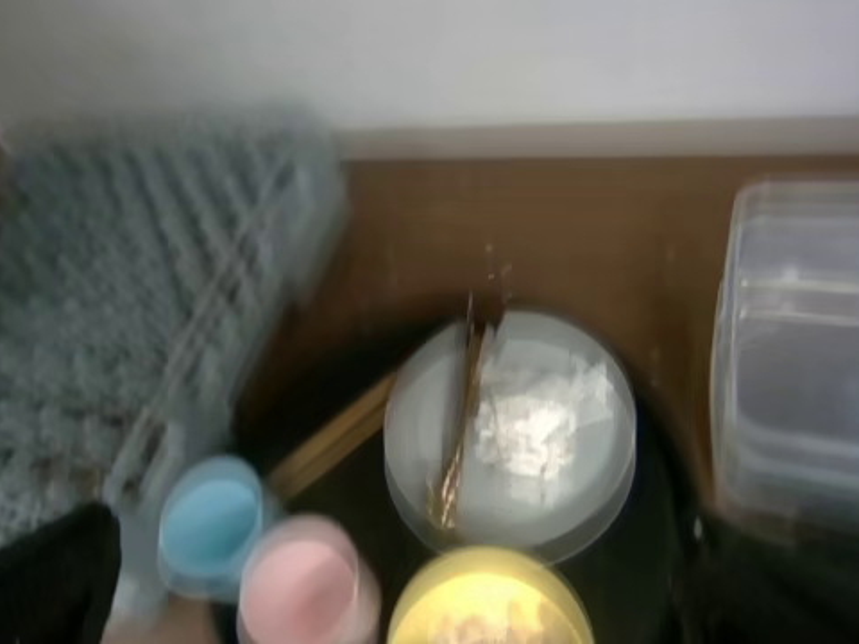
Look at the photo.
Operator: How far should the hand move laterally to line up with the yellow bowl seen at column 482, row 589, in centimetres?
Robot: right: 5.7 centimeters
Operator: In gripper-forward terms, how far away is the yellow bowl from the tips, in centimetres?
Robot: 19.6 centimeters
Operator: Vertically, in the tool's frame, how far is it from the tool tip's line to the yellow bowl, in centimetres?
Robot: down: 24.2 centimeters
